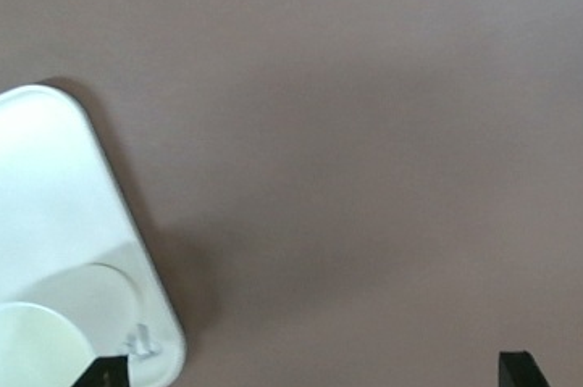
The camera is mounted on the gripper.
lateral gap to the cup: Left by 209 millimetres
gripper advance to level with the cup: 253 millimetres
